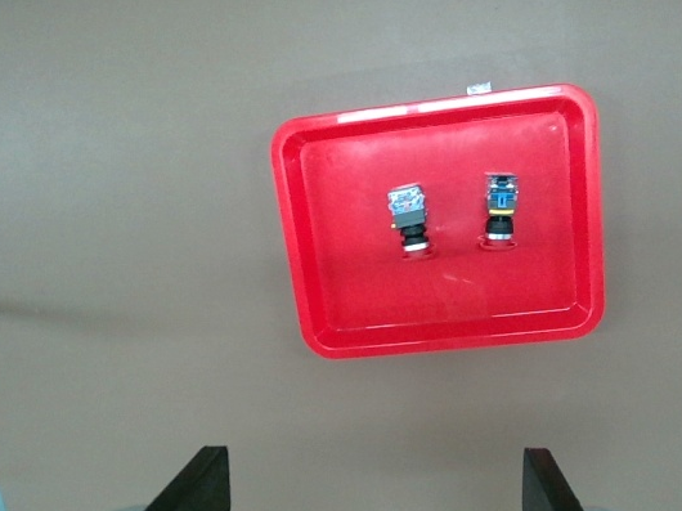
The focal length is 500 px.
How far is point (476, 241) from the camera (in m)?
0.552
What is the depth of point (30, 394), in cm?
64.2
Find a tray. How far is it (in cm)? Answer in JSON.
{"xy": [369, 300], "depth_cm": 57.6}
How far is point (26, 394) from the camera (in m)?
0.643
